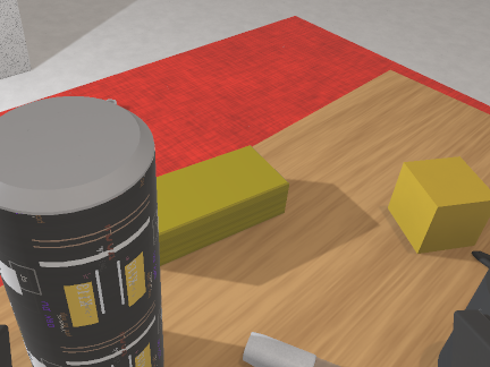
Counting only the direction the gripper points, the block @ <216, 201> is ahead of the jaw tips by 167 mm.
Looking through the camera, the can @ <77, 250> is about 137 mm away.
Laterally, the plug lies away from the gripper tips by 29 mm to the right.
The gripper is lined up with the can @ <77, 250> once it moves 42 mm to the left and 19 mm up.
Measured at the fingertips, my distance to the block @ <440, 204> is 195 mm.
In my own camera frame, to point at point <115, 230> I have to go up.
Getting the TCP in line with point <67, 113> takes 51 mm to the left and 54 mm up.
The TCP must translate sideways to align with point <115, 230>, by 33 mm to the left.
